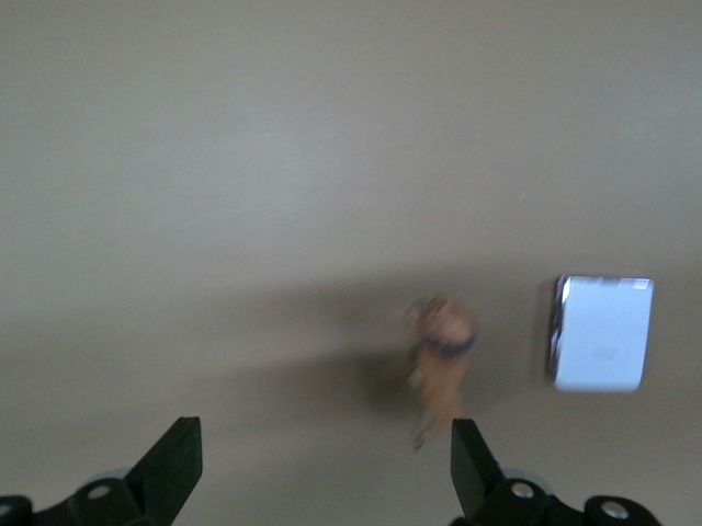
the phone at pixel (600,332) est. width = 0.076 m
estimated depth of the phone at pixel (600,332) = 0.324 m
the lion at pixel (441,356) camera range = 0.278 m
